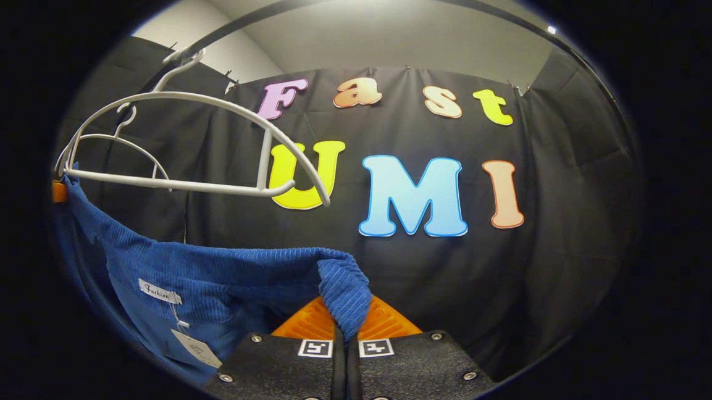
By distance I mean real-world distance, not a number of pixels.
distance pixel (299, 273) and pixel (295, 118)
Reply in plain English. The actual distance between pixel (299, 273) and pixel (295, 118) is close to 91.3 centimeters.
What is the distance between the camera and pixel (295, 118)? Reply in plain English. In this image, the depth of pixel (295, 118) is roughly 85.5 centimeters.
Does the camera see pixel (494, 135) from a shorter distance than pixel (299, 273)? no
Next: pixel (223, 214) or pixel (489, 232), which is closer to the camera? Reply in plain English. Checking pixel (223, 214) against pixel (489, 232), the one with less depth is pixel (489, 232).
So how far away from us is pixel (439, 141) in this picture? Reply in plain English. From the lens, pixel (439, 141) is about 71.4 centimeters away.
